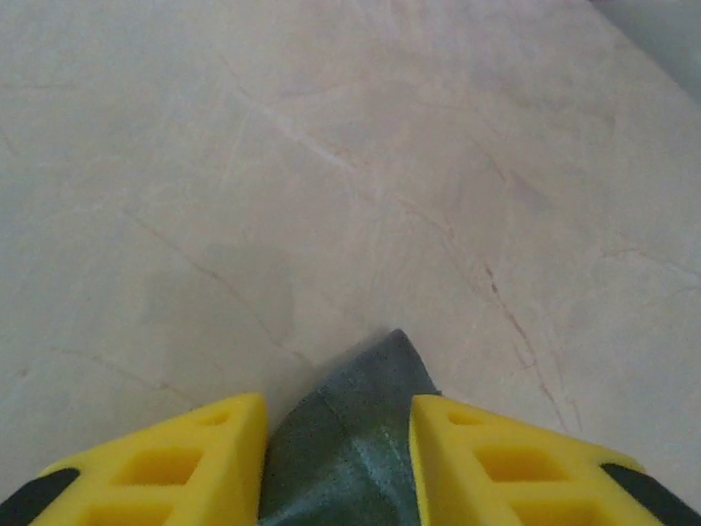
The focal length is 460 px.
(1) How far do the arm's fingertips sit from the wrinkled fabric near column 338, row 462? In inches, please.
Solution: Approximately 0.3 in.
